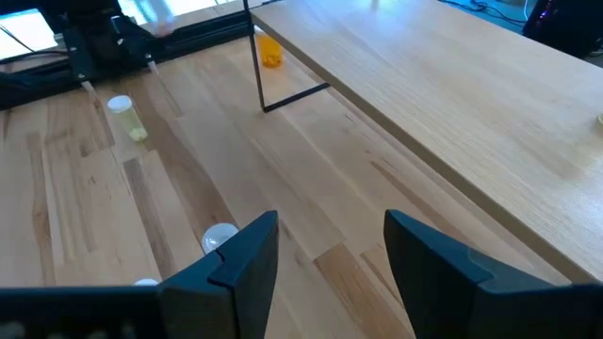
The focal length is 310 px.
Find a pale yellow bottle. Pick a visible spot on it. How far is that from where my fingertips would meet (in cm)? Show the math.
Where the fingertips would meet: pixel (337, 223), depth ≈ 10.9 cm
Pale yellow bottle: pixel (120, 104), depth ≈ 37.4 cm
Forward = object depth - fingertip depth = 37.4 - 10.9 = 26.5 cm
Right of the fingertips ≈ -24.3 cm
Down from the fingertips ≈ -10.0 cm
Distance = sqrt(forward^2 + right^2 + down^2) = sqrt(26.5^2 + (-24.3)^2 + (-10.0)^2) = 37.3 cm
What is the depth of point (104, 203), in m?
0.35
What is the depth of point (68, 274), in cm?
29.7
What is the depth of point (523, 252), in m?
0.31
